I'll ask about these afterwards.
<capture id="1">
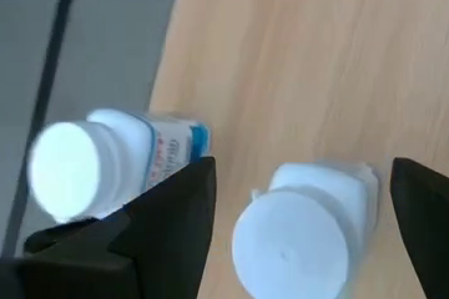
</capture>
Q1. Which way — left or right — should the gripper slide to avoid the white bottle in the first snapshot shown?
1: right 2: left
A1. 1: right

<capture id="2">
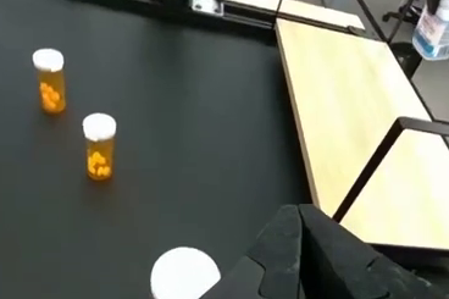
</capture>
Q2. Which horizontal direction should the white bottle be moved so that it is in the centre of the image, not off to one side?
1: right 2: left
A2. 2: left

